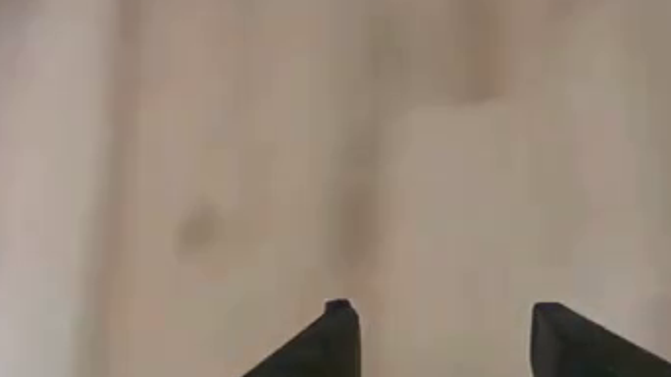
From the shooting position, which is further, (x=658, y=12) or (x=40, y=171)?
(x=40, y=171)

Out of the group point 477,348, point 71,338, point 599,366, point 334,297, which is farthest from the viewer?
point 71,338

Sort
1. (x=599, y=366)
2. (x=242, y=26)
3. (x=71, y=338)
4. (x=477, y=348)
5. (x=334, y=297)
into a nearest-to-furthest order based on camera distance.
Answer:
(x=599, y=366), (x=477, y=348), (x=334, y=297), (x=71, y=338), (x=242, y=26)

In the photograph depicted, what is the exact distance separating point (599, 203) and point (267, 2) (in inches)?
6.63

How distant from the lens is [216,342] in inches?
9.77

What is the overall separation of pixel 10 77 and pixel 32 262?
95 mm

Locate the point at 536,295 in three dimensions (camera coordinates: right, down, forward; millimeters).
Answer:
(73, 39, 222)

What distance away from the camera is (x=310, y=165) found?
0.859ft

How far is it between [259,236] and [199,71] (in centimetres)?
8.4

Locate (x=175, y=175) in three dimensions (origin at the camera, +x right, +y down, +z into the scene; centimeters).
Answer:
(-6.7, -0.5, 27.7)

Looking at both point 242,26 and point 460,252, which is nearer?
point 460,252

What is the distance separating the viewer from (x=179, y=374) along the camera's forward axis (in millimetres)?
248

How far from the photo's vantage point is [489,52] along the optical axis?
0.845 feet

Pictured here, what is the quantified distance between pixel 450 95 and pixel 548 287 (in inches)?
3.39

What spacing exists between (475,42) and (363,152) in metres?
0.065

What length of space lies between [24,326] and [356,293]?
0.464 ft

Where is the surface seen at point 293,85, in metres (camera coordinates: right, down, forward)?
(-0.017, -0.044, 0.276)

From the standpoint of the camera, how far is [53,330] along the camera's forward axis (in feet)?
0.879

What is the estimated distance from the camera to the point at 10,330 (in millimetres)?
273

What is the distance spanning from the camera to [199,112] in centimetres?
28.4

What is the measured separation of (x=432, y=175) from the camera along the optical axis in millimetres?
247

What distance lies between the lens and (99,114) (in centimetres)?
29.7

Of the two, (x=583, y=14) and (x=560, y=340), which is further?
(x=583, y=14)
